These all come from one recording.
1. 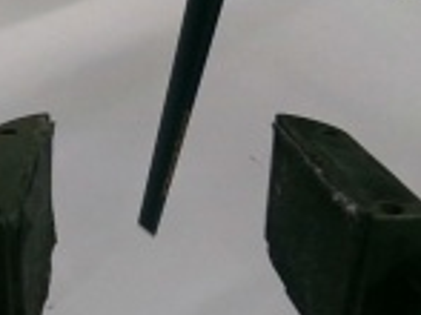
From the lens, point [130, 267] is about 200 mm away.
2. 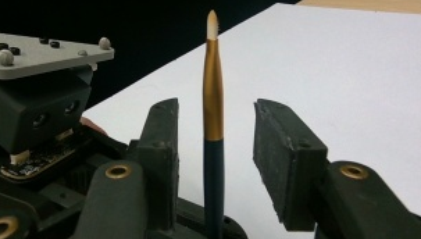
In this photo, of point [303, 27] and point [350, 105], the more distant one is point [303, 27].
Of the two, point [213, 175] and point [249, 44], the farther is point [249, 44].
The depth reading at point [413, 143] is 245 mm.
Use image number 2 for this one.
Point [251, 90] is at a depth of 378 mm.
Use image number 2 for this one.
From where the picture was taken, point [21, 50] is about 117 mm away.
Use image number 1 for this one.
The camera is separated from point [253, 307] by 209 mm.
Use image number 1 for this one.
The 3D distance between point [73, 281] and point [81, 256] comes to 10 mm.
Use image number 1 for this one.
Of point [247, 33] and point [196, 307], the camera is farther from point [247, 33].
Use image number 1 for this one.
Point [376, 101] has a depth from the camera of 344 mm.
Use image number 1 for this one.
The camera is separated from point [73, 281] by 187 mm.
